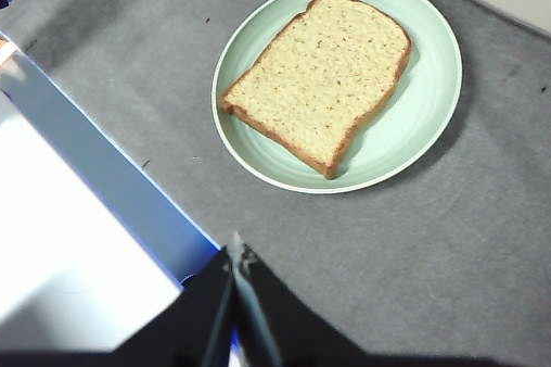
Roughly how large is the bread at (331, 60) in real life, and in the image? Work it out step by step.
Physical size ≈ 14.3 cm
Edge pixels: (275, 141), (370, 5)
Size in pixels = sqrt((370 - 275)^2 + (141 - 5)^2) = 166 px
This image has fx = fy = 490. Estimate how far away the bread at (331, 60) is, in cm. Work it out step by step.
Depth = focal length * physical size / size in pixels = 490 * 14.3 / 166 = 42.2 cm
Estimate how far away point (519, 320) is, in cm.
32.0
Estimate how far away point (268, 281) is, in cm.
10.6
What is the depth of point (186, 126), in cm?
45.1
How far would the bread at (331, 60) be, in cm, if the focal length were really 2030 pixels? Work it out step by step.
Depth = focal length * physical size / size in pixels = 2030 * 14.3 / 166 = 174.9 cm
